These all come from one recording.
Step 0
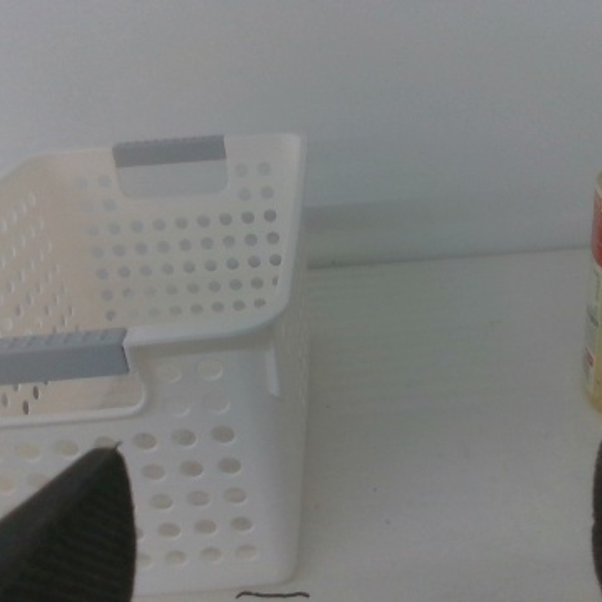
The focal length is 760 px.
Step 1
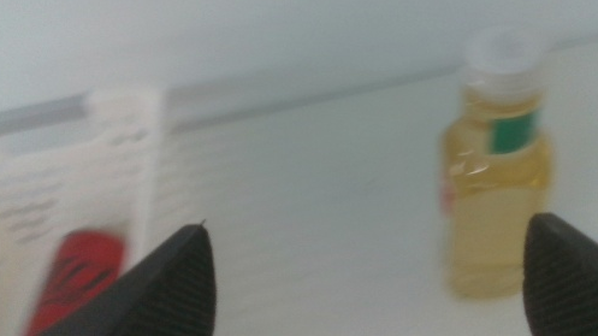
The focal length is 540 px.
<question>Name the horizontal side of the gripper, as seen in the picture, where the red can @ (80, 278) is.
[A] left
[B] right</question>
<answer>A</answer>
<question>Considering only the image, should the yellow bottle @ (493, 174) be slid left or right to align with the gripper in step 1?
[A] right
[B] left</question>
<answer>B</answer>
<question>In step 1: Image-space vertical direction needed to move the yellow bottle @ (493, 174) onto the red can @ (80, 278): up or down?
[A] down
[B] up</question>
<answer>A</answer>
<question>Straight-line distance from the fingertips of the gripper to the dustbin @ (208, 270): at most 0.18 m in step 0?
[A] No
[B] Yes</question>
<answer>A</answer>
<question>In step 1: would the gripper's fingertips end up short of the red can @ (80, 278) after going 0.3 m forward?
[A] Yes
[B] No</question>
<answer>B</answer>
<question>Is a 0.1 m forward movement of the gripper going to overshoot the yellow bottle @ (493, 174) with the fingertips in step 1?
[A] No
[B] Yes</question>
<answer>A</answer>
